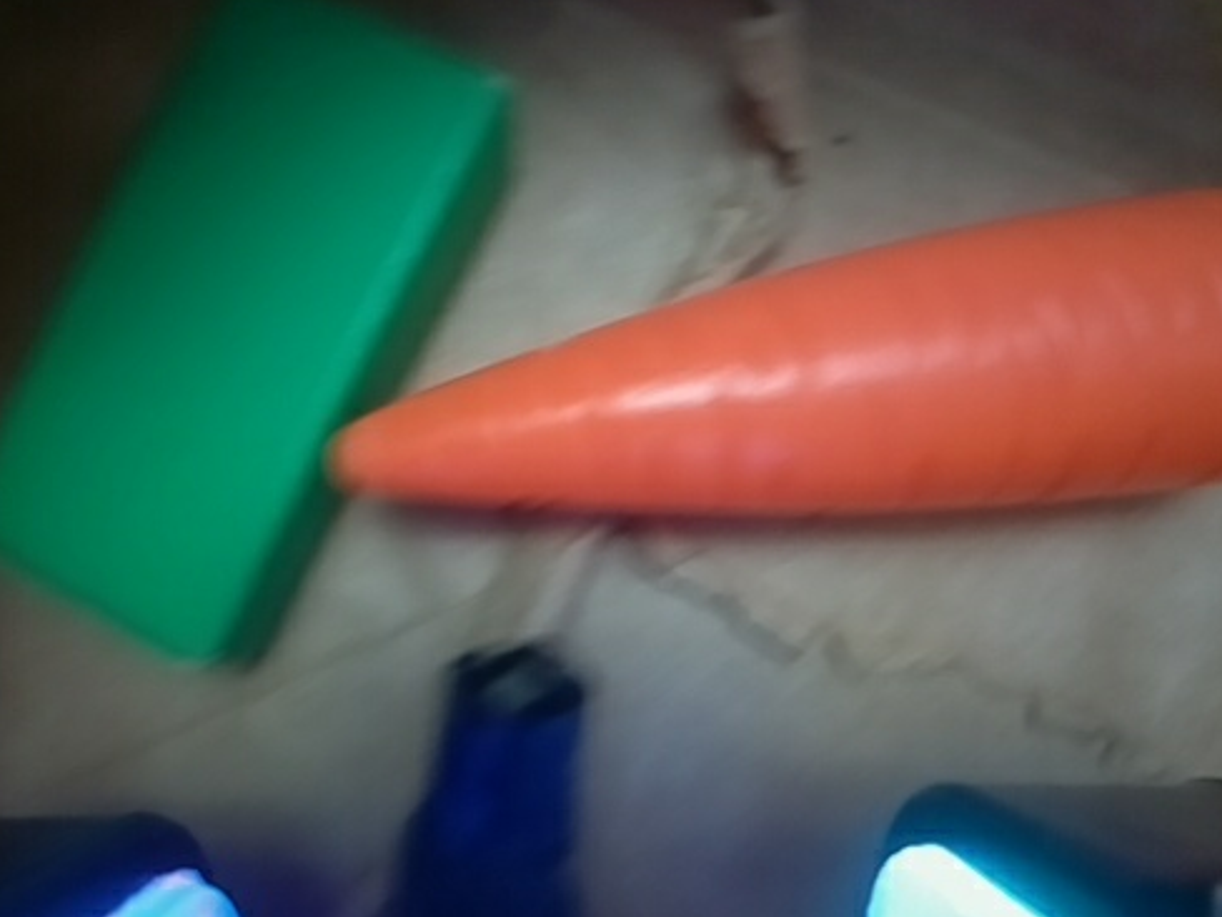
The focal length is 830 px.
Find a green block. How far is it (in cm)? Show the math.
Pixel: (241, 309)
Opposite edges: (90, 611), (396, 28)
Span in pixels = sqrt((396 - 90)^2 + (611 - 28)^2) = 658 px
Real span ≈ 6.1 cm
Distance from the camera = focal length * real span / span in pixels = 830 * 6.1 / 658 = 7.7 cm
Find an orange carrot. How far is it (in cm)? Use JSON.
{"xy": [880, 357], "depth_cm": 6.5}
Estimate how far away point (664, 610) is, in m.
0.090
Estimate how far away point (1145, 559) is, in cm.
8.9
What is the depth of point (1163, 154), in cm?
8.8
